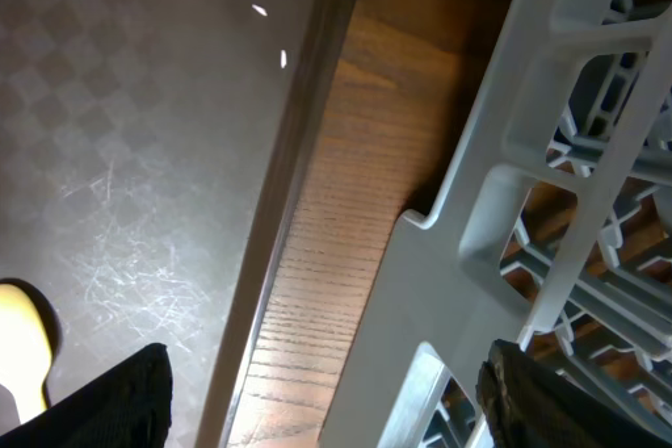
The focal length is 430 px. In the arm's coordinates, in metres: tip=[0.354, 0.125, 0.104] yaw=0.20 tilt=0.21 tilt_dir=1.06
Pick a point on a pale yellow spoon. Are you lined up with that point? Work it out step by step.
Pale yellow spoon: pixel (7, 336)
Going straight down, the gripper lands at: (289, 232)
Gap right in the picture ≈ -0.131 m
Gap up in the picture ≈ -0.043 m
Picture right, in the arm's axes = (cos(yaw), sin(yaw)) = (cos(0.20), sin(0.20)) = (0.980, 0.199)
Picture up, in the arm's axes = (-sin(yaw), cos(yaw)) = (-0.199, 0.980)
Move = gap right * picture right + gap up * picture up = -0.131 * (0.980, 0.199) + (-0.043) * (-0.199, 0.980) = (-0.120, -0.068) m
Goal = tip + move = (0.354, 0.125) + (-0.120, -0.068) = (0.234, 0.057) m
Distance to move = sqrt((-0.120)^2 + (-0.068)^2) = 0.138 m
Lined up (within 0.02 m)? 0.138 >= 0.02, so no
